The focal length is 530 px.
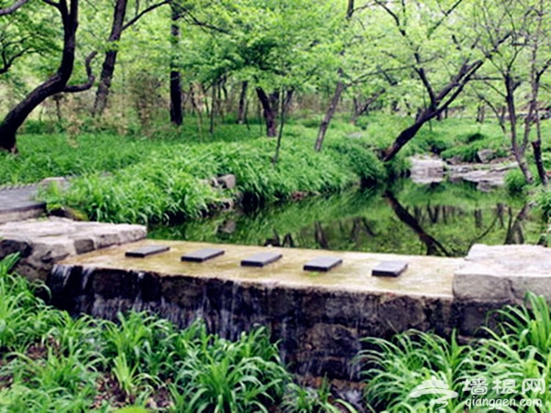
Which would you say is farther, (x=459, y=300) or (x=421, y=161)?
(x=421, y=161)

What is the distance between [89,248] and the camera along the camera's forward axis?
4.82 metres

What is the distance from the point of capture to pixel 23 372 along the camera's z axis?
10.4 feet

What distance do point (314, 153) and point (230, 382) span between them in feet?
36.4

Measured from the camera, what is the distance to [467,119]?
29.9 m

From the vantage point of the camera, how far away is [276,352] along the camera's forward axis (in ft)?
11.3

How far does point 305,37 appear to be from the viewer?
11781 millimetres

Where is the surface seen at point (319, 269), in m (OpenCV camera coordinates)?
(0.32, 0.46, 3.83)

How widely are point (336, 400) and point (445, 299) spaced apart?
0.87 m

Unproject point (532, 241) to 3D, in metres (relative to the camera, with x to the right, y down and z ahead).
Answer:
(3.20, 0.44, 6.61)

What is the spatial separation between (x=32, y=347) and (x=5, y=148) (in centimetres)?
760

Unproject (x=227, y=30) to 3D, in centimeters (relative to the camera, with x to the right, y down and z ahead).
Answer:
(-110, -400, 1205)

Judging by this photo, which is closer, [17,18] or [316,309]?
[316,309]

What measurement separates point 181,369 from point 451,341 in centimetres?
164

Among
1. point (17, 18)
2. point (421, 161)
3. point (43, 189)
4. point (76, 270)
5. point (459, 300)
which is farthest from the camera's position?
point (421, 161)

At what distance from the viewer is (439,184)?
14539 mm

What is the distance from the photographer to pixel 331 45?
450 inches

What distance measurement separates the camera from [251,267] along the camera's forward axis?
159 inches

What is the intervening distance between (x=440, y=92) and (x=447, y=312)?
1164 cm

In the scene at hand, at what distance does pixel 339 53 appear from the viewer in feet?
47.4

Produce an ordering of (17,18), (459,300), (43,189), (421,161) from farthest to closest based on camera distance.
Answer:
(421,161), (17,18), (43,189), (459,300)

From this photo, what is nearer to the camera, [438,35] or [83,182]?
[83,182]

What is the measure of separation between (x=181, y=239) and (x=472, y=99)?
11726 mm
